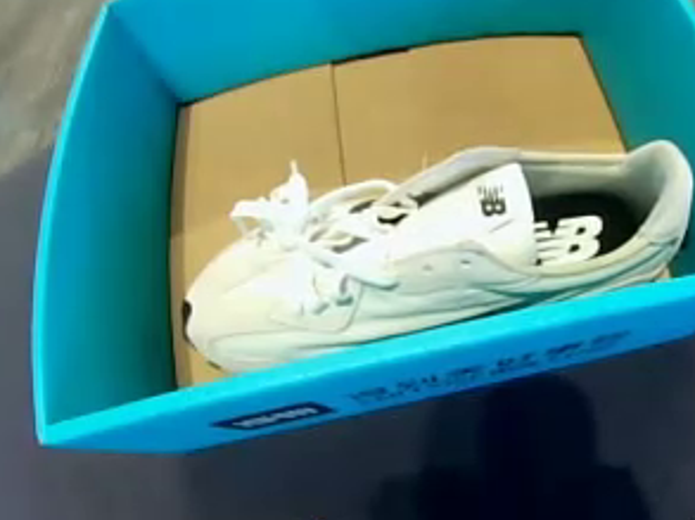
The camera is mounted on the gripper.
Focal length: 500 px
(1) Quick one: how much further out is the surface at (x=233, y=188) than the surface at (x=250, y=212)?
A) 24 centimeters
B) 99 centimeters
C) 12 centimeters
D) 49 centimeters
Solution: C
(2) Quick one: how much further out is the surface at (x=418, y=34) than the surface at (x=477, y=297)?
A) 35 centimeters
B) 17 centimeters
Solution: B
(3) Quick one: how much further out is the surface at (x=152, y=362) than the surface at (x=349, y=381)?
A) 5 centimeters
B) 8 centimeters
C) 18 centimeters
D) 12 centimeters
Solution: D
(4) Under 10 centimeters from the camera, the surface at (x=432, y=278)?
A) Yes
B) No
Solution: B
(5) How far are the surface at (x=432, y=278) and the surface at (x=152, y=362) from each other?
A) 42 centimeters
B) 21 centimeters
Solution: B
